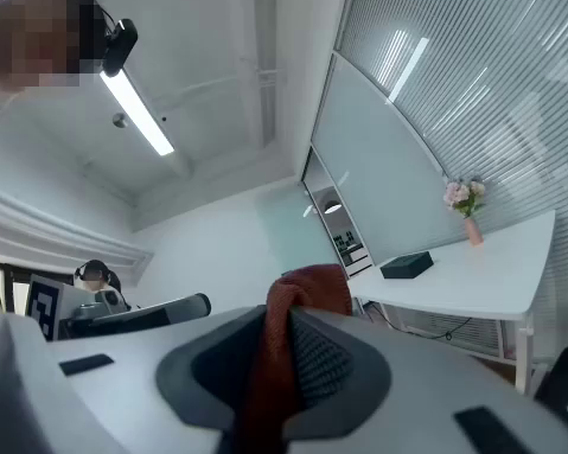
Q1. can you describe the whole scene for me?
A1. it's a tilted wide-angle view of a bright, mostly white room, with the dark gripper close to the camera and a reddish-brown cloth at its jaws. on the right there's a white table with a dark box and a vase of pink flowers, next to ribbed and frosted glass panels. someone wearing headphones is off to the left, and a long light is on overhead.

Q2. Check whether the point at [291, 59] lies at a greater depth than the point at [240, 255].
A2. no

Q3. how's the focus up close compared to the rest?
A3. blurry up close, a bit clearer further back

Q4. closer one? the point at [350, 241] / the point at [110, 209]
A4. The nearer one is the point at [110, 209].

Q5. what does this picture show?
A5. a gripper's-eye view of a reddish-brown cloth at the jaws over a white surface, in a white room with glass panels.

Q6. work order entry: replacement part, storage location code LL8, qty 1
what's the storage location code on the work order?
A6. the storage location code is LL8.

Q7. I'm trying to figure out how much farther back the box @ [407, 266] is than the point at [397, 299]. Any idea?
A7. I'd say 0.4 ft.

